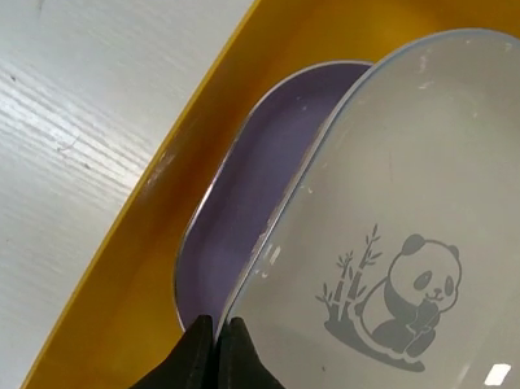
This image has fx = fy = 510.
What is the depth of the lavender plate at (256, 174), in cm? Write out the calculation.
True span ≈ 12.2 cm
Edge pixels: (177, 311), (326, 62)
Span in pixels = √((326 - 177)² + (311 - 62)²) = 290 px
Depth = focal length × true span / span in pixels = 510 × 12.2 / 290 = 21.5 cm
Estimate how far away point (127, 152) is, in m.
0.258
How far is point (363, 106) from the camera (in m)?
0.177
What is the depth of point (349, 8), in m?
0.252
